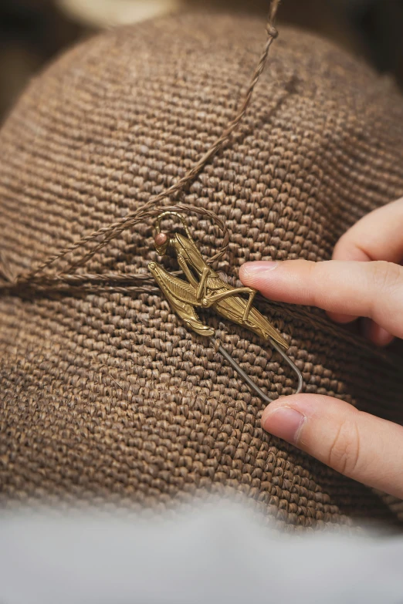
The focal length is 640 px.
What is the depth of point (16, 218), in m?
0.22
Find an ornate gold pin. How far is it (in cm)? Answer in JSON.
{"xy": [211, 296], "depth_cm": 19.0}
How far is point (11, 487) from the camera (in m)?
0.19
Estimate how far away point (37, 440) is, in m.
0.19
